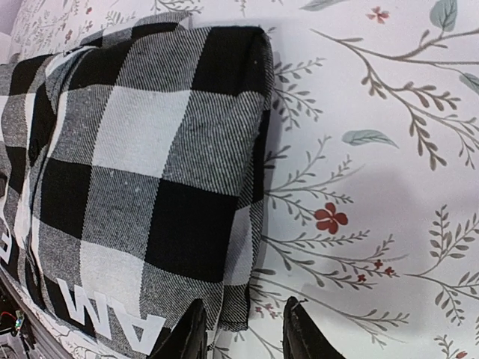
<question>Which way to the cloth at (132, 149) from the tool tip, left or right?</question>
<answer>Left</answer>
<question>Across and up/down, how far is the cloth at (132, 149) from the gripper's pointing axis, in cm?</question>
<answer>Left: 4.8 centimeters, up: 5.5 centimeters</answer>
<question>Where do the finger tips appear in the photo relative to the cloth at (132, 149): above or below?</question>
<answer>Below</answer>
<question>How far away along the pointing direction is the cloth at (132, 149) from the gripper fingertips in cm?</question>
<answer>Approx. 3.6 centimeters</answer>
